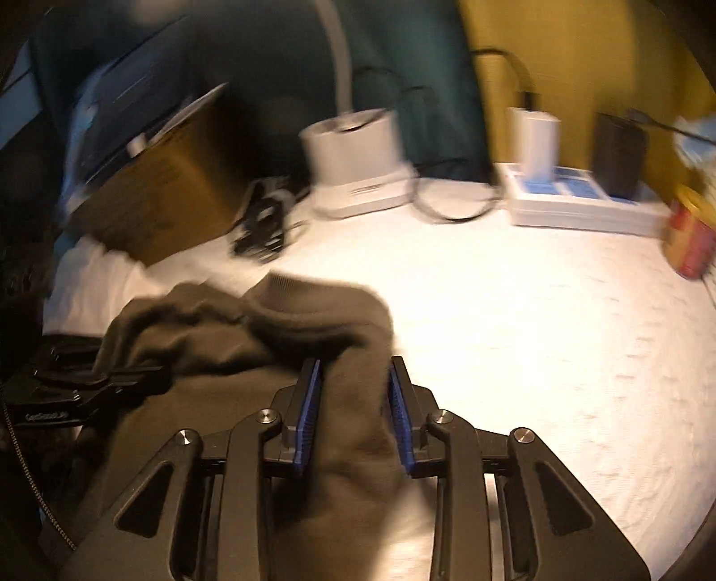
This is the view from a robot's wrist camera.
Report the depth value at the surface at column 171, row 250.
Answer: Approximately 27.7 centimeters.
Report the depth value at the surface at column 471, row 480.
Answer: Approximately 5.0 centimeters.
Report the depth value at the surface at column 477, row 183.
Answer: Approximately 23.7 centimeters.
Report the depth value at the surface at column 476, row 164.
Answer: Approximately 23.8 centimeters.
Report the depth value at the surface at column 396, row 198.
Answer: Approximately 23.1 centimeters.
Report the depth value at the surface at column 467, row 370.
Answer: Approximately 12.7 centimeters.
